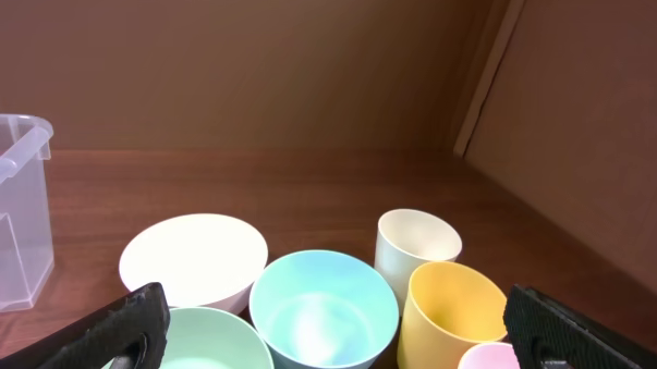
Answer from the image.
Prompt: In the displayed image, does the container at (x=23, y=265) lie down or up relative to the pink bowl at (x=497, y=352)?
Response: up

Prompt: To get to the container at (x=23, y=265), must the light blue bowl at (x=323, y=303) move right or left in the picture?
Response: left

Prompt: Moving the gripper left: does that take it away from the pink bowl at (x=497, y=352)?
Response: yes

